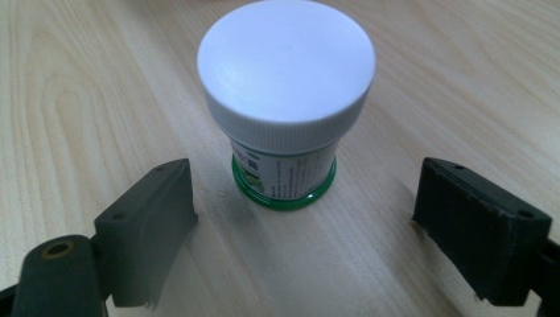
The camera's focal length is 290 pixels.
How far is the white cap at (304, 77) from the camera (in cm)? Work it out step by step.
Physical size ~ 3.7 cm
Endpoints: (201, 77), (373, 77)
Size in the image = 373 - 201 = 172 px
Depth = focal length * physical size / size in the image = 290 * 3.7 / 172 = 6.2 cm
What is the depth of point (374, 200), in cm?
10.6
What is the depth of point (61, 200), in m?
0.11
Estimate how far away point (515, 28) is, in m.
0.15
